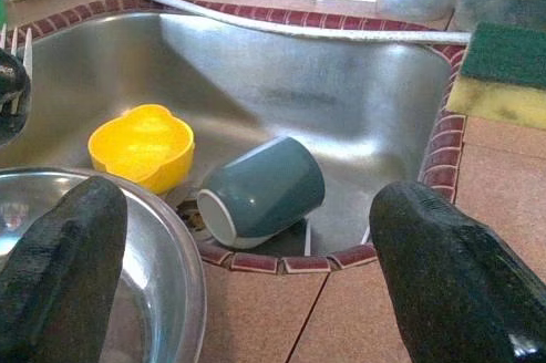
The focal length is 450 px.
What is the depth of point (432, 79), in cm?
37.8
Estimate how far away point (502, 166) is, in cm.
23.0
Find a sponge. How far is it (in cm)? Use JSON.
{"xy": [516, 75], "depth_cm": 25.9}
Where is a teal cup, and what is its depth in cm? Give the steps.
Position in the image: (256, 196)
Endpoints: (205, 223), (317, 164)
Apparent span = sqrt((317 - 205)**2 + (223 - 164)**2) = 127 px
Actual span ~ 11.2 cm
Distance from the camera = focal length * actual span / apparent span = 450 * 11.2 / 127 = 39.7 cm
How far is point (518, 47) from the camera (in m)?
0.288
